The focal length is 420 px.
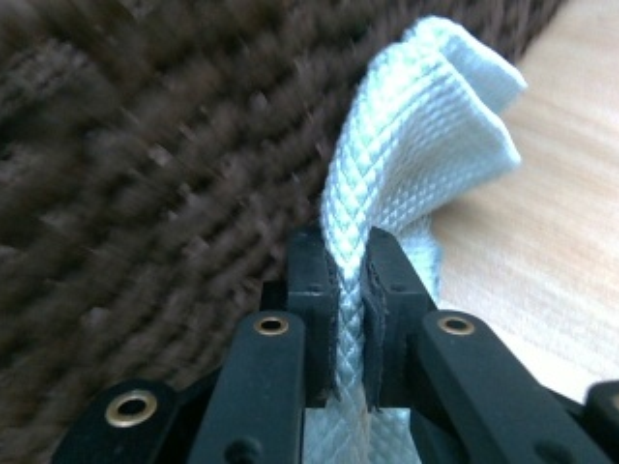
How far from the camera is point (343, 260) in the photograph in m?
0.09

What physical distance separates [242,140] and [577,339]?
118 mm

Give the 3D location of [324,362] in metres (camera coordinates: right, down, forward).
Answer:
(0.003, 0.024, 0.077)

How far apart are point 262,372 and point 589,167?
0.511ft

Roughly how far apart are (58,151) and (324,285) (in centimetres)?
5.0

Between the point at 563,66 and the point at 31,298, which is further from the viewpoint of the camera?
the point at 563,66

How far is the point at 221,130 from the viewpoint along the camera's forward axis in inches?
3.49

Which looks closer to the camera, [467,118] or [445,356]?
[445,356]

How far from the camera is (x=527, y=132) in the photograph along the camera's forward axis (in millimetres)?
170

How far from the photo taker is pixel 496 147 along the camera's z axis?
12.4 centimetres

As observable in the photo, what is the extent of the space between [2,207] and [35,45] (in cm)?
2.5

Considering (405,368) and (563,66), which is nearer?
(405,368)

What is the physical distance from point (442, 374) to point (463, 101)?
6.4 centimetres

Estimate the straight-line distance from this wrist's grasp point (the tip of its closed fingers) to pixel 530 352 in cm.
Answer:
7.2

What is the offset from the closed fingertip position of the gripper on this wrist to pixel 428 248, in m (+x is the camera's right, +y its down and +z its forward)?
(0.034, -0.001, 0.032)

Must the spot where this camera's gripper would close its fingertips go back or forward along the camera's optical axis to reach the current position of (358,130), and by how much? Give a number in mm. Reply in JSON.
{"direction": "back", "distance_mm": 23}

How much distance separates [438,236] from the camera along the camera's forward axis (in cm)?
15.5

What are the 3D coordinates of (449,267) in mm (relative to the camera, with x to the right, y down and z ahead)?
(49, 13, 148)

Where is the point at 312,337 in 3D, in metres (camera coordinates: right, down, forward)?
(0.001, 0.019, 0.076)

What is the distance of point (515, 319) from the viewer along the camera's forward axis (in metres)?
0.14

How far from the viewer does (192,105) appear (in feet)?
0.26

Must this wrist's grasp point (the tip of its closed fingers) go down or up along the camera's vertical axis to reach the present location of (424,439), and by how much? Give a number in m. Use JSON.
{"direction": "down", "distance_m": 0.027}

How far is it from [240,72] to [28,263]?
0.05m

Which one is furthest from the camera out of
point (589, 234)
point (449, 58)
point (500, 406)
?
point (589, 234)

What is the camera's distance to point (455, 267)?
0.15 meters

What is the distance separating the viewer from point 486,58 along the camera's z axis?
108mm

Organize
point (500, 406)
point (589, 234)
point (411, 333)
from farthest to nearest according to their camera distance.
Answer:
point (589, 234)
point (411, 333)
point (500, 406)
